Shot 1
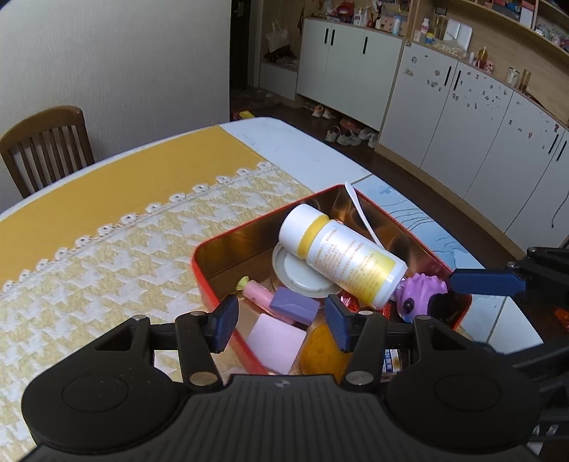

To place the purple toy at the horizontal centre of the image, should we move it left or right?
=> left
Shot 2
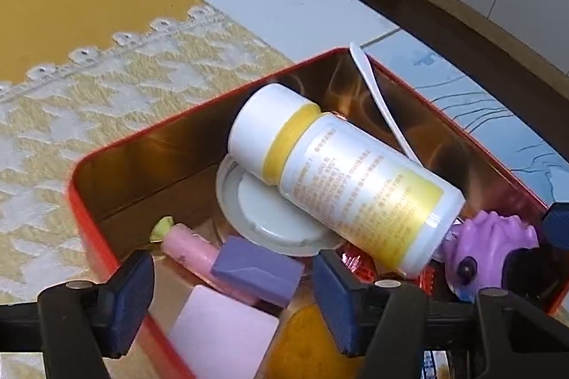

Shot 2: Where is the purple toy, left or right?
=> right
